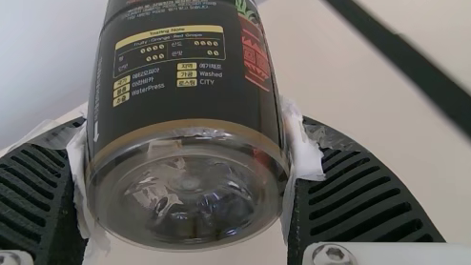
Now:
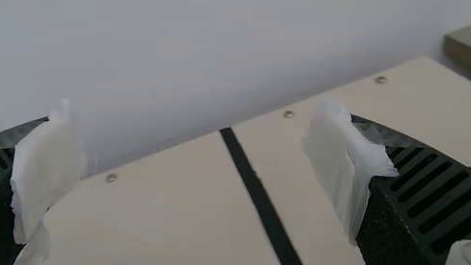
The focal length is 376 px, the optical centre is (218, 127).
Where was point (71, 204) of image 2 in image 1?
hidden
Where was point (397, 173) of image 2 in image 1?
on the gripper
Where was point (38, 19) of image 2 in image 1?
out of view
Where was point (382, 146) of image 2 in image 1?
on the gripper
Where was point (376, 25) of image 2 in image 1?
out of view
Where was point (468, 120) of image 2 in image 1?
out of view
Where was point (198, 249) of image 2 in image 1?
hidden
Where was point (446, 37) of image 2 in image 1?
out of view
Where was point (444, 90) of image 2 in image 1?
out of view
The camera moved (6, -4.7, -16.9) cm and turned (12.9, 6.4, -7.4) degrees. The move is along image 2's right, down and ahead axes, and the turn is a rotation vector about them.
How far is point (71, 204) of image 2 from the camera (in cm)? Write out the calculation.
Same point in image 1: hidden, so can't triangulate
Depth: about 46.5 cm
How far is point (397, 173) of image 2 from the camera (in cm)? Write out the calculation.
Same point in image 1: it moves with the camera, so can't triangulate
Depth: about 8.2 cm
